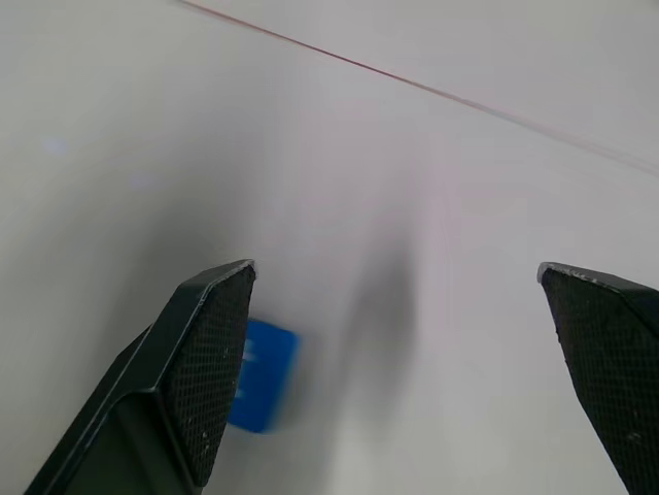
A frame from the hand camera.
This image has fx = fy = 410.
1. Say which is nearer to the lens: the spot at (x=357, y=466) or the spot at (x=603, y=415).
the spot at (x=603, y=415)
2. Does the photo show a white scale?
no
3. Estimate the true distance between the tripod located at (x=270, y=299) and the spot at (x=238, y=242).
I'd need a view that shows the tripod, and this one doesn't.
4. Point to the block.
(x=264, y=387)
